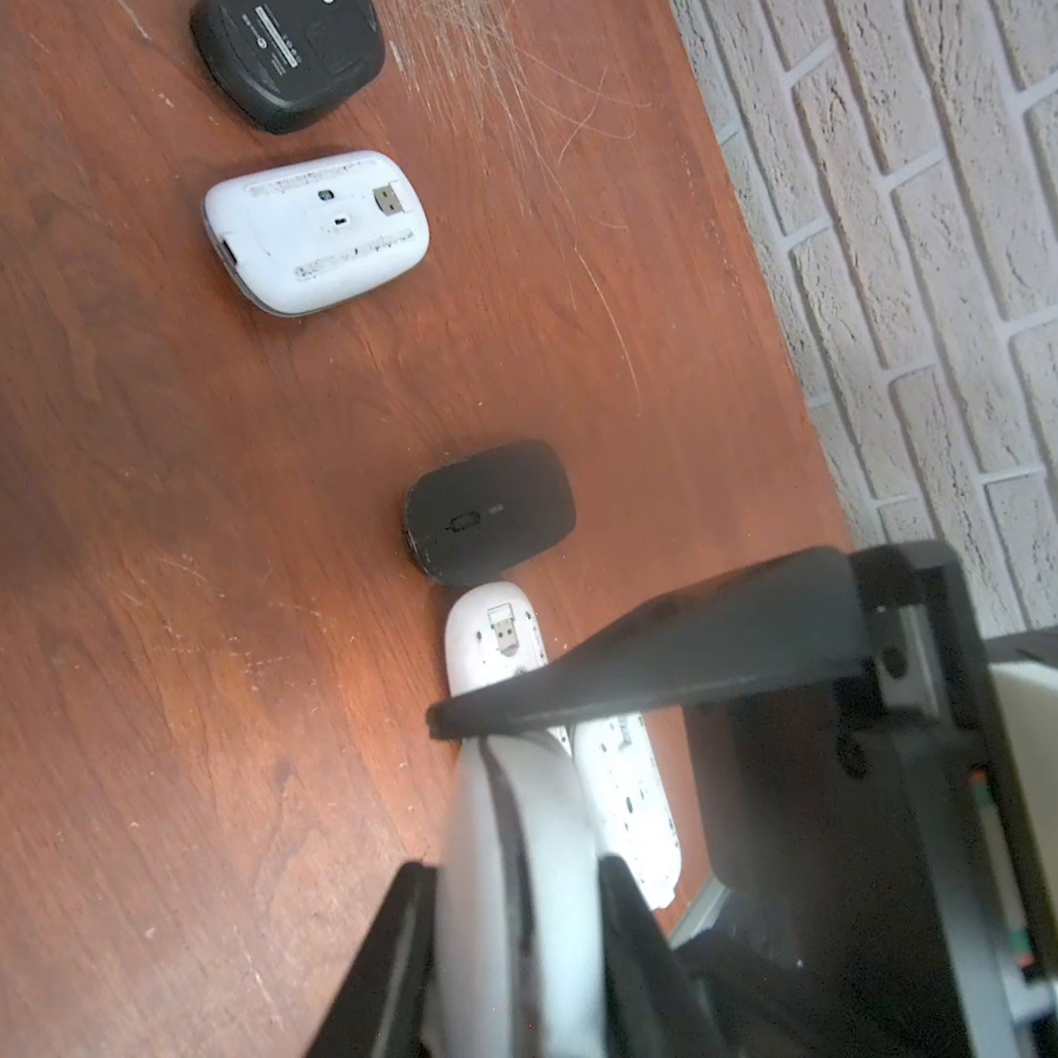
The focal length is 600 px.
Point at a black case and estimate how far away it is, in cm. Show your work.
Position in the image: (292, 50)
Opposite edges: (203, 59), (383, 59)
Span in the image = 383 − 203 = 180 px
Physical span ≈ 8.7 cm
Depth = focal length × physical span / span in the image = 600 × 8.7 / 180 = 29.0 cm
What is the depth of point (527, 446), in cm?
33.9
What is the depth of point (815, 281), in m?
0.583
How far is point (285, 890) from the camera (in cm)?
24.0
